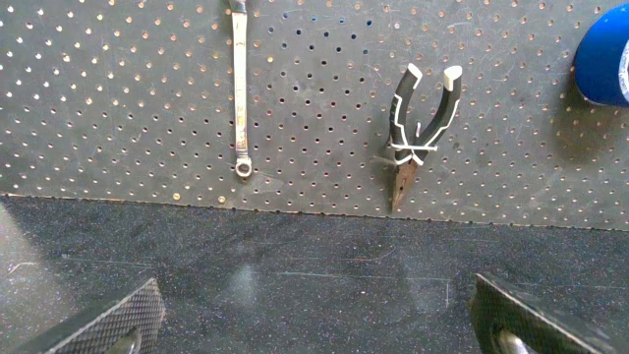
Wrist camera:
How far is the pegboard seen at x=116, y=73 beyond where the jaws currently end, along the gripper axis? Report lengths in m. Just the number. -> 0.241
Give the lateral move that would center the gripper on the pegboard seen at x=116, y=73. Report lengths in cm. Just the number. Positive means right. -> -20.4
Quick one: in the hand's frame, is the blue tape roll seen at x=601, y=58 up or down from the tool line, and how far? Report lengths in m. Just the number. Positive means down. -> -0.043
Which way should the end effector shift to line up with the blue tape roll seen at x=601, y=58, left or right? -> right
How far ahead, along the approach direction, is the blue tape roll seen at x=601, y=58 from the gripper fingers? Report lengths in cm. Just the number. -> 25.0
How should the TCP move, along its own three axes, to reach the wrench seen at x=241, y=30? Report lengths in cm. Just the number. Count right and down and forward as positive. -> -7.7, -6.5, 24.4
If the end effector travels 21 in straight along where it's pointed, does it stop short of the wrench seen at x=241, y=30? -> No.
